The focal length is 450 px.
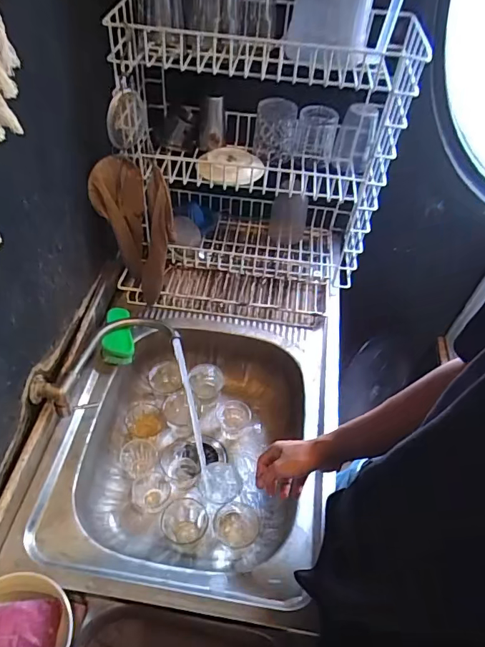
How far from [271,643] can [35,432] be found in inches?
18.12

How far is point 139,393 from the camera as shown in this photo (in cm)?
95.9

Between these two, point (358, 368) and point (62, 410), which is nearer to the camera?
point (62, 410)

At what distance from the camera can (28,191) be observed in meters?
0.635

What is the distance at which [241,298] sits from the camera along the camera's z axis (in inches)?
39.41

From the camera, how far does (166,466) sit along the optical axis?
0.836 meters

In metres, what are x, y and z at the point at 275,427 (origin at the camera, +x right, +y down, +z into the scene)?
(0.073, 0.237, 0.996)

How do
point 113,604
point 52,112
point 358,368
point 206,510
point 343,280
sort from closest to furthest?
point 113,604
point 52,112
point 206,510
point 343,280
point 358,368

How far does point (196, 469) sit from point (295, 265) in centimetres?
50.5

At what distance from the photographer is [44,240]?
2.243 feet

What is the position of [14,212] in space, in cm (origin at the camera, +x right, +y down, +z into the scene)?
(-30.6, -14.5, 61.6)

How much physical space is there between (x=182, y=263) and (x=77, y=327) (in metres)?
0.305

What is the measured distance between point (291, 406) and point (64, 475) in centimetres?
50.2

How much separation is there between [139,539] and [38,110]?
68.9 centimetres

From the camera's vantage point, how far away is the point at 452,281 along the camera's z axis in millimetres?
1165

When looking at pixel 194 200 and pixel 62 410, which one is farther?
pixel 194 200

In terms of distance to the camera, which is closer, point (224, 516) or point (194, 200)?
point (224, 516)

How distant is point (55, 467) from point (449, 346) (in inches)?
43.75

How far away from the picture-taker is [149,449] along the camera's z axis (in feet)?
2.814

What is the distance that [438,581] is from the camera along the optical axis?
334 mm

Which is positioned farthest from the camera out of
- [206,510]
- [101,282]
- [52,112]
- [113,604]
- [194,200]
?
[194,200]

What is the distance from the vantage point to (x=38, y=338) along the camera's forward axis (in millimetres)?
703

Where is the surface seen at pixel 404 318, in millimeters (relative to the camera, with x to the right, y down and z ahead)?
(435, -6, 1234)
